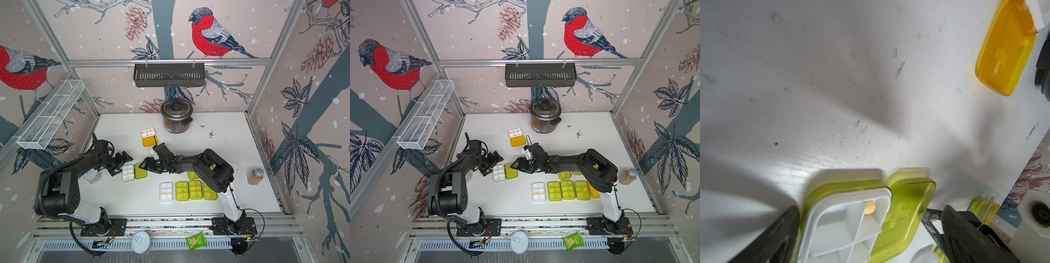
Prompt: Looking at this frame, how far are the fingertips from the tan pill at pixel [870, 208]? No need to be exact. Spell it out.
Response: one inch

